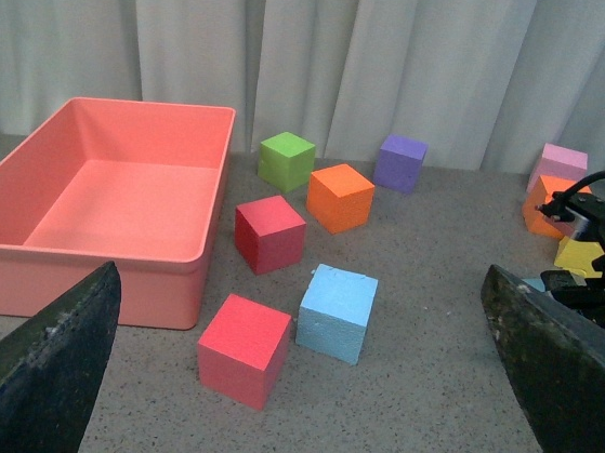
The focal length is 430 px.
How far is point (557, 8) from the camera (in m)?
0.600
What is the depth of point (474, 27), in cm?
60.8
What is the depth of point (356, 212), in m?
0.562
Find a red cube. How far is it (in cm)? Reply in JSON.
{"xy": [242, 345], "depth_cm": 34.3}
